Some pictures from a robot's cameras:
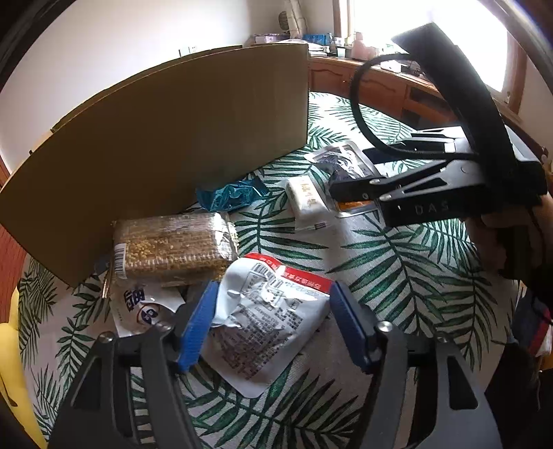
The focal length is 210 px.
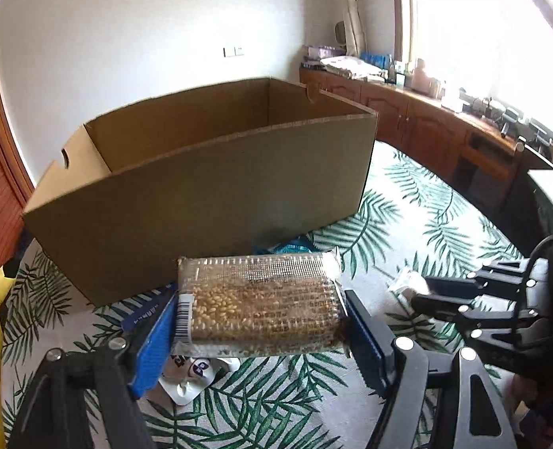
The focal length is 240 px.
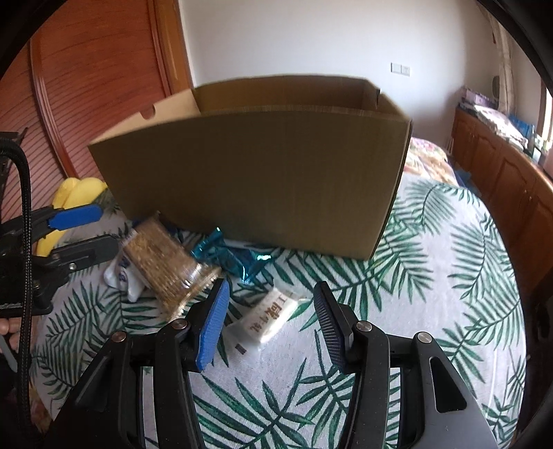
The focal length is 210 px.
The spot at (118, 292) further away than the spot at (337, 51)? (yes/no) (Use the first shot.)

No

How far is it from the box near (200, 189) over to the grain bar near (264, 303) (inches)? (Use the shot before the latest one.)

Roughly 3.7 inches

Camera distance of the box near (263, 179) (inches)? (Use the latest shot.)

Roughly 5.4 inches

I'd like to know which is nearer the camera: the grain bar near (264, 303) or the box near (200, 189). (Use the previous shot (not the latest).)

The grain bar

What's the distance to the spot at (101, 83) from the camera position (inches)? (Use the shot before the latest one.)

Roughly 47.2 inches

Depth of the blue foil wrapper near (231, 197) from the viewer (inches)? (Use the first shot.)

Roughly 6.5 inches

